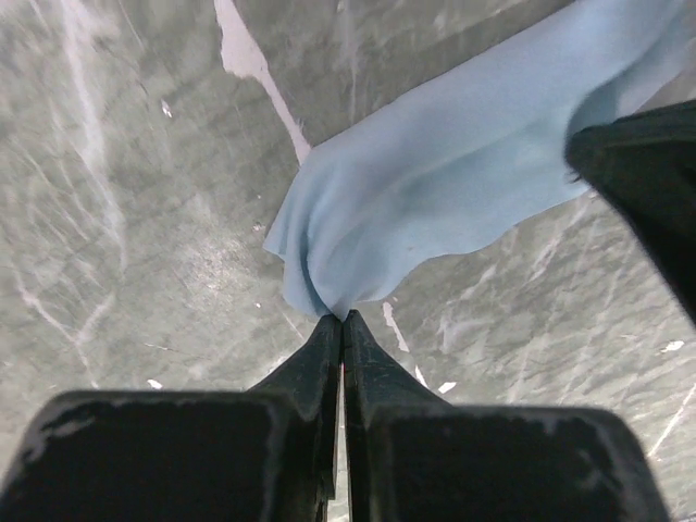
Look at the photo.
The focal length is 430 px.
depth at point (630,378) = 21.5 cm
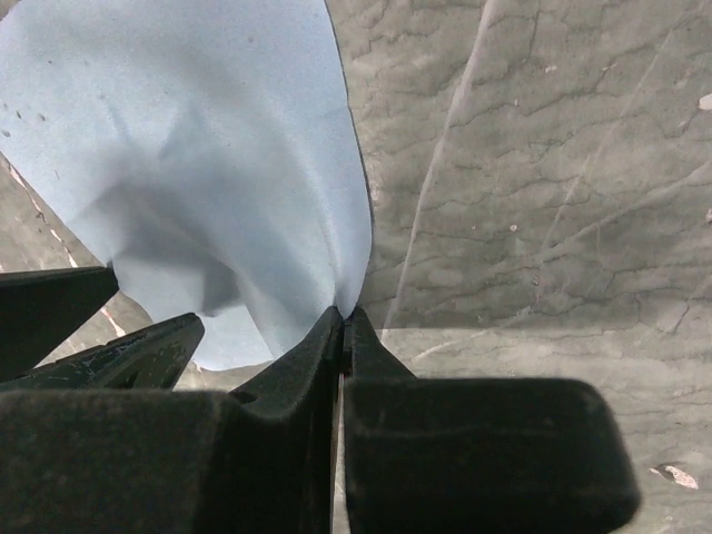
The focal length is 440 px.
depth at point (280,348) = 17.0 cm
